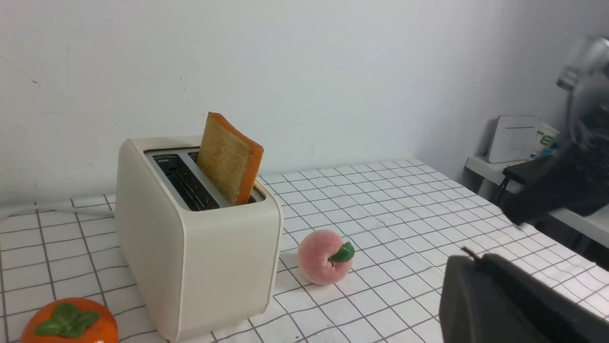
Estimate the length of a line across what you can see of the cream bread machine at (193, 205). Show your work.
Actual span ≈ 24.4 cm
Endpoints: (172, 137), (231, 324)
Apparent span = √((231 − 172)² + (324 − 137)²) = 196 px
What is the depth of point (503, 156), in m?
1.33
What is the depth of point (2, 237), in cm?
56.8
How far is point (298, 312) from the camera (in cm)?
55.3
